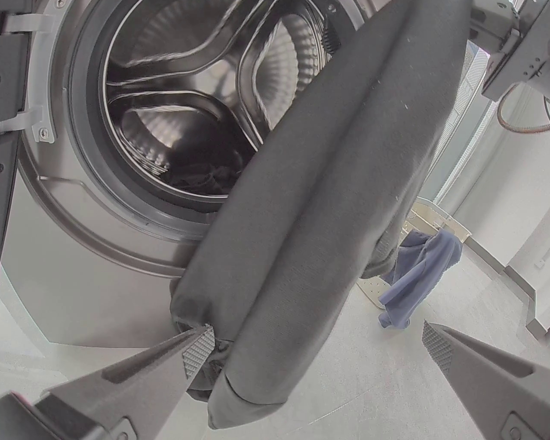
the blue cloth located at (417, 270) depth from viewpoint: 0.522 m
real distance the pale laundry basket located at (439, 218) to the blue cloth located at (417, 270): 0.430 m
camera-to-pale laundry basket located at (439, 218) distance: 0.785 m
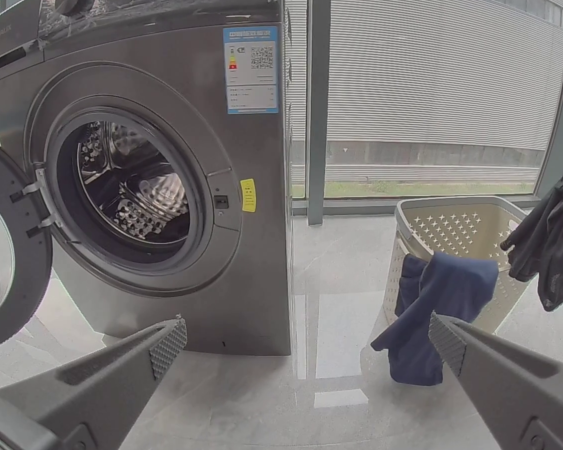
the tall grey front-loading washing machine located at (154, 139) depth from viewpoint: 0.342 m
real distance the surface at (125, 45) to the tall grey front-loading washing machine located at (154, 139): 0.137 m
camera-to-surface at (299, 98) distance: 0.942 m
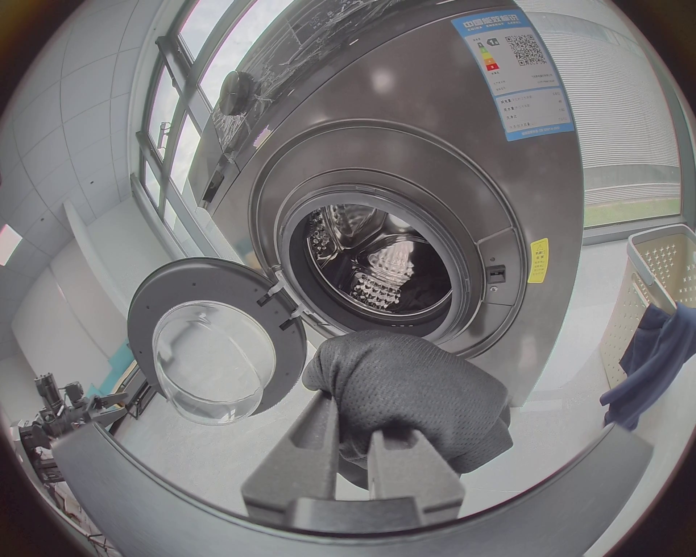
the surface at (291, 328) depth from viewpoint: 0.408 m
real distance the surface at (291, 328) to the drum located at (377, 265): 0.364 m
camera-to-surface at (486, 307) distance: 0.213 m
